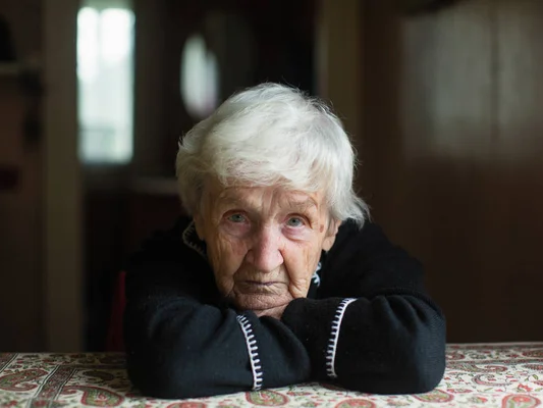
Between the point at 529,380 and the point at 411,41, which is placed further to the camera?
the point at 411,41

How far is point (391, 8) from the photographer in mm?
2648

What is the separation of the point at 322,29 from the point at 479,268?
4.65 feet

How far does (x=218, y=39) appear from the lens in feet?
15.1

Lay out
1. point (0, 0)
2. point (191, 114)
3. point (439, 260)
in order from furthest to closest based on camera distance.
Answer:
point (191, 114) → point (0, 0) → point (439, 260)

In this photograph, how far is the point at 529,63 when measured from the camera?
5.66ft

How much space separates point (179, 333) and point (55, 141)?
6.70ft

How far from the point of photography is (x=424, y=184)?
2.40m

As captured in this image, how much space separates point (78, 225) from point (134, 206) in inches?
60.2

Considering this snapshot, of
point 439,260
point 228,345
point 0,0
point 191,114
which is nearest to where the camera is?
point 228,345

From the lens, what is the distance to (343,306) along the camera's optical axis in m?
1.12

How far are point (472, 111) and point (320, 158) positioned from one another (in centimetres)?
98

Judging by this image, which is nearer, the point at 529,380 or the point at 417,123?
the point at 529,380

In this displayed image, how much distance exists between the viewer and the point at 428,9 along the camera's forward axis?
2.32m

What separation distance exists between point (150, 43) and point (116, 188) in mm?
920

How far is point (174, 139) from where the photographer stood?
15.3 ft

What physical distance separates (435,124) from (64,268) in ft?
5.13

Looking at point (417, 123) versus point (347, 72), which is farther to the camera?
point (347, 72)

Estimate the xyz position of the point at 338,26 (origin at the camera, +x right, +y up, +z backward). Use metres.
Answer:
(0.27, 0.72, -3.03)

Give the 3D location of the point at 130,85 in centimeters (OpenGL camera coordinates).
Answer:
(-88, 74, -466)

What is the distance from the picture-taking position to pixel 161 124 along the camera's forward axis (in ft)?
15.4

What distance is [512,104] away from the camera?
1.80 meters

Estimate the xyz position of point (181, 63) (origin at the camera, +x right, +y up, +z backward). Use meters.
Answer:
(-0.56, 0.87, -4.62)
